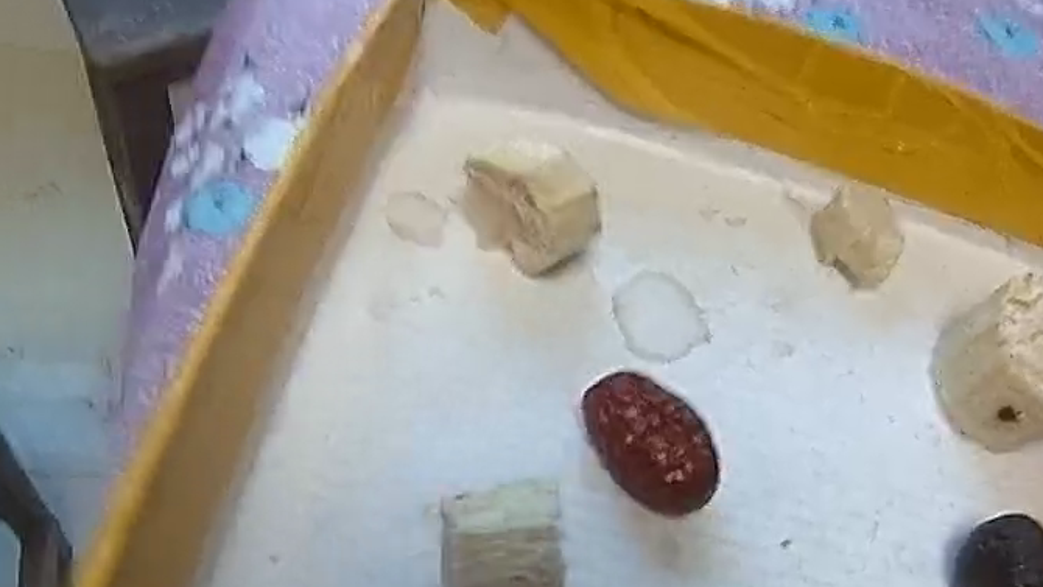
Suppose I flip the picture like a mirror. Where does the dark round fruit at [1009, 578] land relative to the red date: right or left?

Left

Which half of the picture (left or right) would you mask so that the part of the yellow-rimmed tray at [825, 72] disappears?

Right

If the red date and the dark round fruit at [1009, 578] exchange spots in this image, where does the dark round fruit at [1009, 578] sit relative to the red date, right or left?

Left

Moving the yellow-rimmed tray at [825, 72] away from the photo's centre by pushing: which side is the pusher on, left or right?

Left

Scanning the photo bottom row first and moving up, which gets encountered later, the dark round fruit at [1009, 578] or the red date?

The red date

